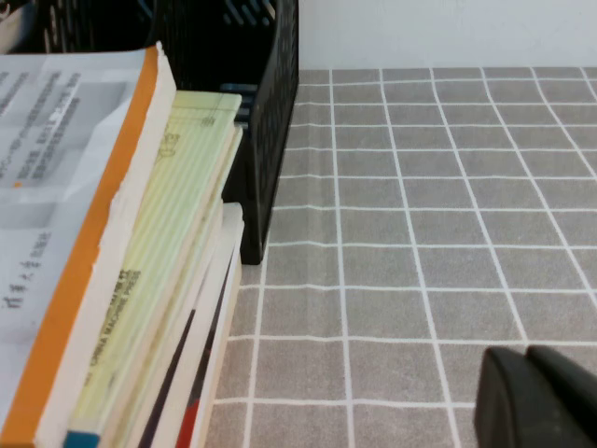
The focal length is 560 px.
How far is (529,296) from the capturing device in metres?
0.323

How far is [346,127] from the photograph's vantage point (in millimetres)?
469

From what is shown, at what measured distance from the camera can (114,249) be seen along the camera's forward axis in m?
0.166

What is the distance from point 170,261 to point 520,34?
18.55 inches

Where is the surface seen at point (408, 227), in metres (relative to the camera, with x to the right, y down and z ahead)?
(0.072, -0.006, 0.369)

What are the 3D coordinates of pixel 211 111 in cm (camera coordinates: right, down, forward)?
(-3.8, -5.5, 24.8)

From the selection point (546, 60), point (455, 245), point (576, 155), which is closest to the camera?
point (455, 245)

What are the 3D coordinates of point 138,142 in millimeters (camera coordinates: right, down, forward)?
(-51, -30, 184)

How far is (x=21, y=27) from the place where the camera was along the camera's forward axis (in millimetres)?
374

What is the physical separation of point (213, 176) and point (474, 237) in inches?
8.08

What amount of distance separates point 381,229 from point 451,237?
45 millimetres

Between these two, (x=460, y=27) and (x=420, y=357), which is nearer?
(x=420, y=357)

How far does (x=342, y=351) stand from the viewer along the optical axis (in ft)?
0.958

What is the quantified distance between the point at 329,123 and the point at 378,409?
10.67 inches

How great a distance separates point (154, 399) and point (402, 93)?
0.409 meters

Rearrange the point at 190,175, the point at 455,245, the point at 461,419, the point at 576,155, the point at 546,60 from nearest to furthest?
the point at 190,175 < the point at 461,419 < the point at 455,245 < the point at 576,155 < the point at 546,60

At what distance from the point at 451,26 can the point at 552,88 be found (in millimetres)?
108

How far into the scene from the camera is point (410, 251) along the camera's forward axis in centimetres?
35.1

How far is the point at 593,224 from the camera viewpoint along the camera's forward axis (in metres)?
0.372

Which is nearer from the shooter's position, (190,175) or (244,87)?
(190,175)

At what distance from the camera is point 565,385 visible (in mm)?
97

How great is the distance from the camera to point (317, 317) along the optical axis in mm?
309

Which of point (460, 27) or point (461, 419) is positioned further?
point (460, 27)
